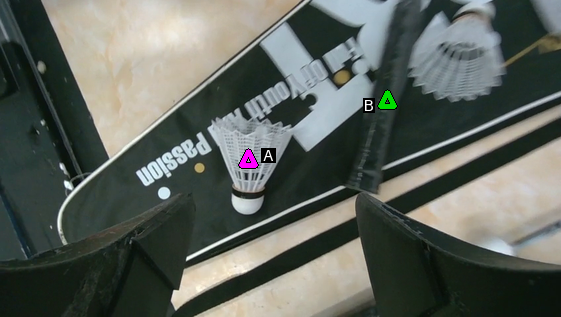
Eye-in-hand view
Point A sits 0.072 meters from the gripper's fingertips.
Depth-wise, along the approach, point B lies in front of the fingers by 0.108 meters.
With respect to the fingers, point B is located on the right.
